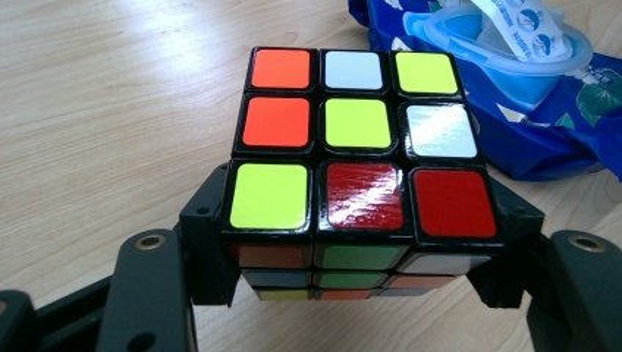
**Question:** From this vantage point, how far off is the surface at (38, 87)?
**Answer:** Estimated at 198 millimetres.

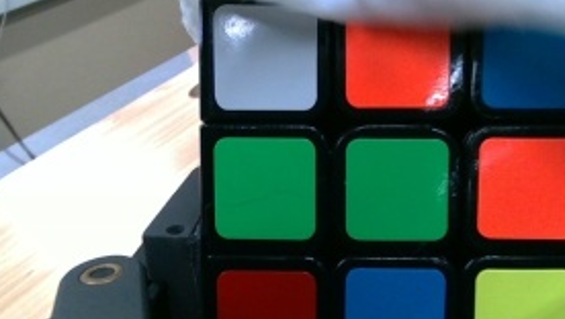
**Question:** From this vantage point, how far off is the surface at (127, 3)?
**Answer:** Estimated at 1617 millimetres.

